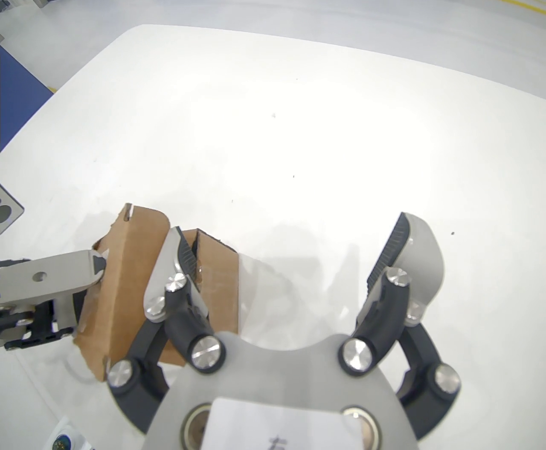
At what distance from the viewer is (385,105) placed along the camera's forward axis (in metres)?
0.270

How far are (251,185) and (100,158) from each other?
253 mm

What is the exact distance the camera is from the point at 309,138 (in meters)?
0.263

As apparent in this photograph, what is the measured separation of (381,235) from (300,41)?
14.00 inches

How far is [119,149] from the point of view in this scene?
0.300 metres

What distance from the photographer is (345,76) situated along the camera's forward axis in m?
0.300

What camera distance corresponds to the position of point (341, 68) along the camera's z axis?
308mm

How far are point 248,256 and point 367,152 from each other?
0.182m

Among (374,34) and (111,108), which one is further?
(374,34)

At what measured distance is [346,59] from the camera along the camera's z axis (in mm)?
315

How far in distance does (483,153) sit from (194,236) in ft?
1.019

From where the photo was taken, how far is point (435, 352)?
7.1 cm

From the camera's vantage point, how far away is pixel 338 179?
9.23 inches

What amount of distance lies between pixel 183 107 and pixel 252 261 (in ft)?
0.907

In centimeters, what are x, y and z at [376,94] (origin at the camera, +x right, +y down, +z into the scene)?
(13.2, -16.4, 27.9)

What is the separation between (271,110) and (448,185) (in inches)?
9.30

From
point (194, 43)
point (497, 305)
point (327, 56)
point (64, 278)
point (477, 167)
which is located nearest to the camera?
point (64, 278)

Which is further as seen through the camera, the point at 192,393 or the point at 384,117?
the point at 384,117

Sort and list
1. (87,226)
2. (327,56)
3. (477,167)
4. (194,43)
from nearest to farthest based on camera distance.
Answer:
(477,167)
(87,226)
(327,56)
(194,43)

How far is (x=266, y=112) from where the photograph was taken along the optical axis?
0.954 ft

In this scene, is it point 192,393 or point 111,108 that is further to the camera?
point 111,108

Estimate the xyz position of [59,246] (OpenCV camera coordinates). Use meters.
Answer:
(-0.287, 0.041, 0.243)

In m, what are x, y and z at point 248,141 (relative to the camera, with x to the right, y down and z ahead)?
(-0.042, -0.099, 0.274)
